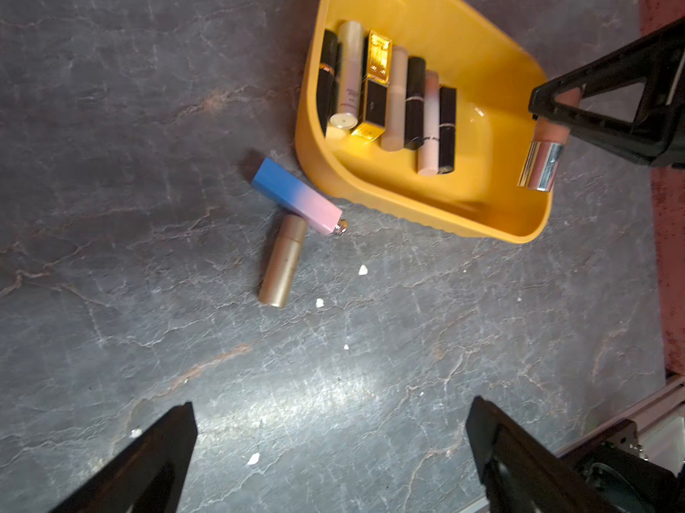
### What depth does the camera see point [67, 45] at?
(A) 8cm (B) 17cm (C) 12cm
(B)

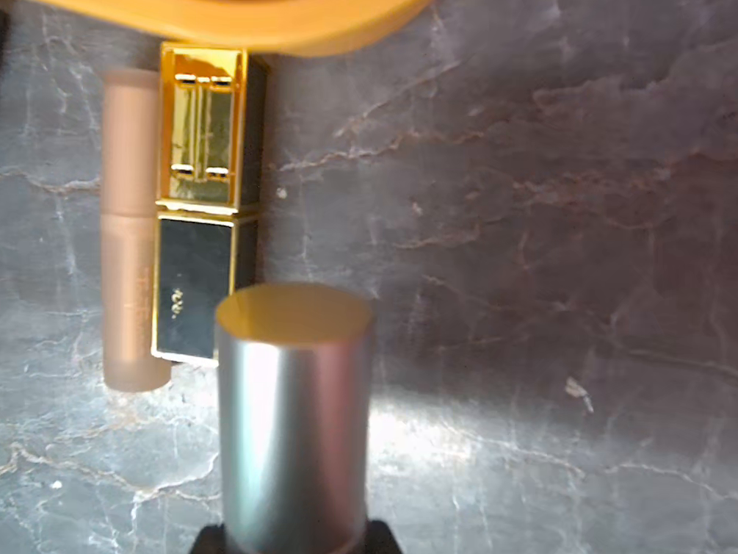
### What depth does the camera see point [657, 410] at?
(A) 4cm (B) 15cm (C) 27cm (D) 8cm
(B)

